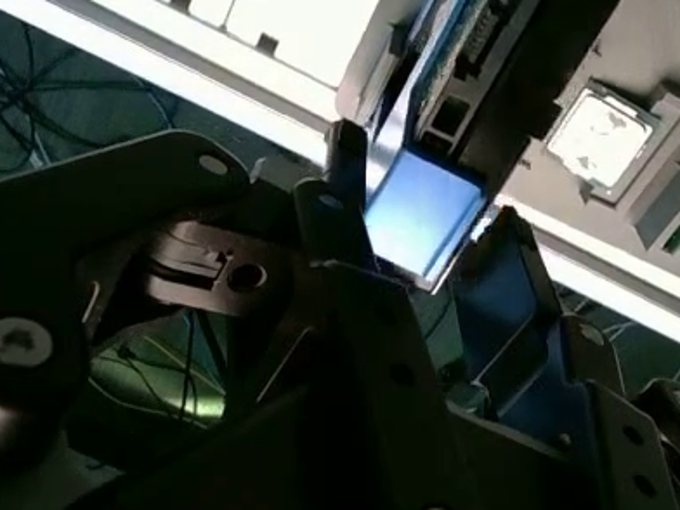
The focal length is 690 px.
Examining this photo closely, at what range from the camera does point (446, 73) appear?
141 mm

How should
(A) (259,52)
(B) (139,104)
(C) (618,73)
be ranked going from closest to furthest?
(C) (618,73)
(A) (259,52)
(B) (139,104)

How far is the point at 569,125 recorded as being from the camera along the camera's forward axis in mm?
283

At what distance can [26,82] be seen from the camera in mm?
1207

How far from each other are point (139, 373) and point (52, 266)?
61.39 inches

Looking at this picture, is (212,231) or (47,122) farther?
(47,122)

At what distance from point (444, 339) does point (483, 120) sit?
1.364 meters

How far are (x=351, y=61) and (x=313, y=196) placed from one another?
0.185 m

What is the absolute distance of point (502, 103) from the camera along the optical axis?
5.43 inches

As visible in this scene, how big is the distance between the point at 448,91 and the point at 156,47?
0.654ft

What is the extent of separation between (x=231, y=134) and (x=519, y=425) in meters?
1.165

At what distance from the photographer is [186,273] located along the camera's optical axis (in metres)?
0.106

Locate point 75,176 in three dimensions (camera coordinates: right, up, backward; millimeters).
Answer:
(-35, 11, -92)

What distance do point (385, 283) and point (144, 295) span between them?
0.037m

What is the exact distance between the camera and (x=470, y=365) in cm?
13.5

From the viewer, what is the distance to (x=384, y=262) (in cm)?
15.8

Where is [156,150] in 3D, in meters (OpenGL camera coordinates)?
(-0.028, 0.016, -0.105)

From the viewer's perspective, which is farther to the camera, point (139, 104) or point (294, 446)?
point (139, 104)

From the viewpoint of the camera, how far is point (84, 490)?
0.070 metres

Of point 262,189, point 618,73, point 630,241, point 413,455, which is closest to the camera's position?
point 413,455

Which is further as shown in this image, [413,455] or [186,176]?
[186,176]

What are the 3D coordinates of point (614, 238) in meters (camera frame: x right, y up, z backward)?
(0.129, 0.008, -0.316)

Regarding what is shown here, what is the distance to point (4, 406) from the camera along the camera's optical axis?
0.063 meters
